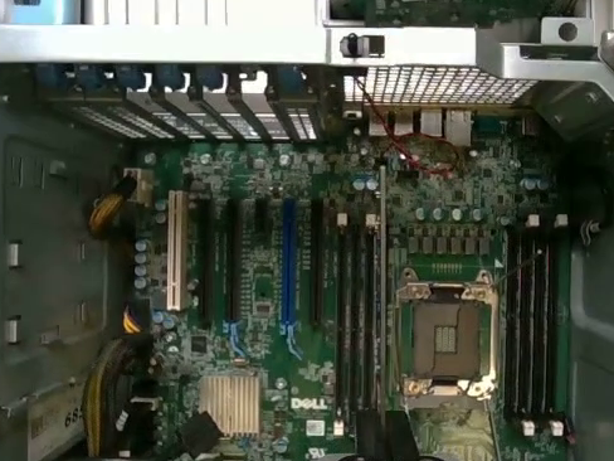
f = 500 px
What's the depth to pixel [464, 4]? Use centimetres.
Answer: 32.6 centimetres.
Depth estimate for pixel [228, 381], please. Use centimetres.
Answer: 36.5 centimetres.
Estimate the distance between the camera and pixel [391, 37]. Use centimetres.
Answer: 21.6 centimetres.
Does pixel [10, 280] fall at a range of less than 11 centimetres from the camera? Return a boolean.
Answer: False
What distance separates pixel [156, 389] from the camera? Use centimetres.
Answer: 37.4 centimetres.
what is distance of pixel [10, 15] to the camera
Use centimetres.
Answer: 26.8 centimetres.
